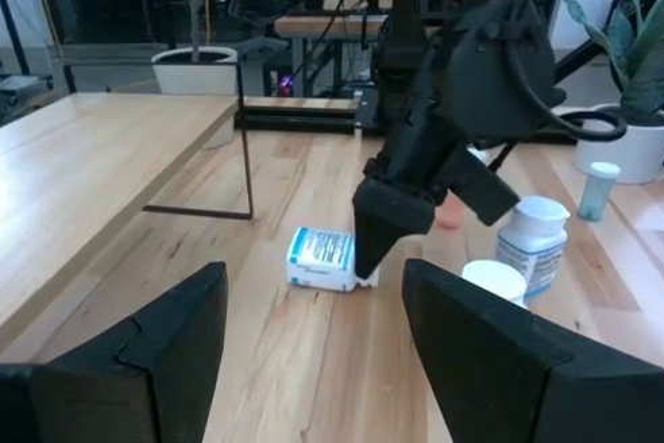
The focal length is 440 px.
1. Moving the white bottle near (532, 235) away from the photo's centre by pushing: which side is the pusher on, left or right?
Left.
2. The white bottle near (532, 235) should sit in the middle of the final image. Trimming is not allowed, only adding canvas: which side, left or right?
Right.
